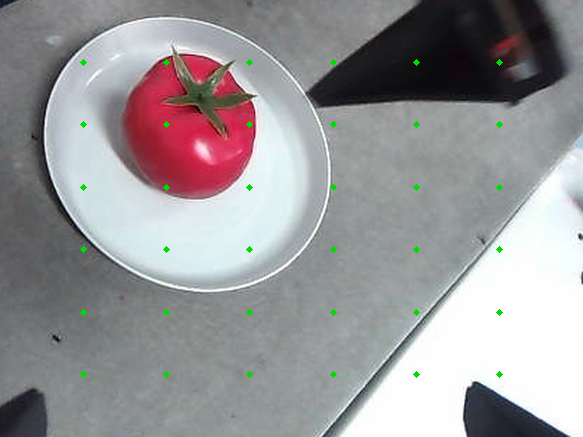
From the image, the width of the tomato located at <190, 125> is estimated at 0.078 meters.
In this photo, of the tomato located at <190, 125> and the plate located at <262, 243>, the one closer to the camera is the tomato.
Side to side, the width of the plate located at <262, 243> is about 0.189 meters.
